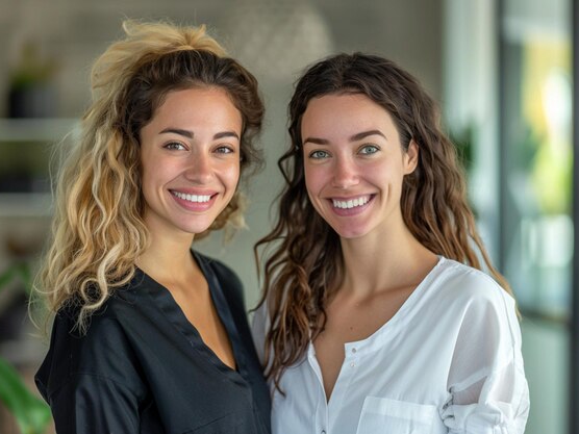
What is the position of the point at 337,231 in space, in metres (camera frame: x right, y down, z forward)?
(0.10, 0.03, 2.10)

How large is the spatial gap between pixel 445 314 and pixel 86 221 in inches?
28.7

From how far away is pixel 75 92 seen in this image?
563 cm

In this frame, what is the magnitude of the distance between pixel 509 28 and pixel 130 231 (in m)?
3.34

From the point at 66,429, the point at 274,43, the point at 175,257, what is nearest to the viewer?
the point at 66,429

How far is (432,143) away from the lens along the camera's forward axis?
7.02ft

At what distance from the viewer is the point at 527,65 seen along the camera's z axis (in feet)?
15.4

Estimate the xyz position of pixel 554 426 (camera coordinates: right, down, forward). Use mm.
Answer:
(1121, 885, 4222)

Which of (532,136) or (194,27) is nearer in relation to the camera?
(194,27)

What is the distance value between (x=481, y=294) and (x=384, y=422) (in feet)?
1.01

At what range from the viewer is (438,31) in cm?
574

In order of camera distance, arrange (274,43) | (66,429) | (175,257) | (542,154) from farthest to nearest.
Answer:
(542,154), (274,43), (175,257), (66,429)

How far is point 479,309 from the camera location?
1.91m

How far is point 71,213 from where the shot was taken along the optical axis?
6.54ft

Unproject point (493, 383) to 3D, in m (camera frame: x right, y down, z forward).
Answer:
(0.38, 0.31, 1.85)

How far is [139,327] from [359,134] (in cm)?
58

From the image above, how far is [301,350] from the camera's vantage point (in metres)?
2.12

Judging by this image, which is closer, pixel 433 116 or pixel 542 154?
pixel 433 116

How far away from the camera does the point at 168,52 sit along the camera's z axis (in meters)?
2.06

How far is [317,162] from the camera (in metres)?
2.08

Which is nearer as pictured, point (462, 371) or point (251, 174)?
point (462, 371)

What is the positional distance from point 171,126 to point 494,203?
3524 mm

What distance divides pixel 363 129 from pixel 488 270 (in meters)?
0.47
